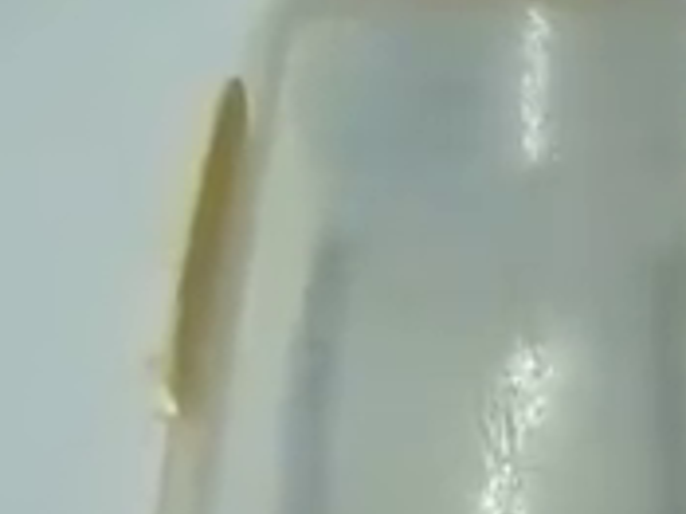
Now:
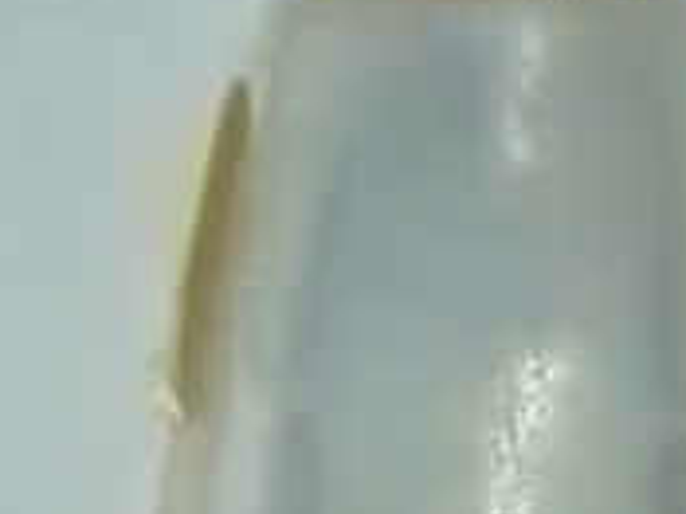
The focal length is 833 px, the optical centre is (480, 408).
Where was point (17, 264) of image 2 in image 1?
[76, 150]
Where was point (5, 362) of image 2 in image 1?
[64, 230]
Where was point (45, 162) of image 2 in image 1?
[101, 67]
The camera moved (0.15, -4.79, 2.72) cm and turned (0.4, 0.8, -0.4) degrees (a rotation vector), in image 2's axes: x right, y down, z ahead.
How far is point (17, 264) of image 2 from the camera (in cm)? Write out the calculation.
Same point in image 1: (76, 150)
Lens distortion: too large to triangulate
Depth ≈ 24.8 cm
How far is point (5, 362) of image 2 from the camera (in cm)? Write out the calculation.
Same point in image 1: (64, 230)
Lens distortion: too large to triangulate
Depth ≈ 23.5 cm
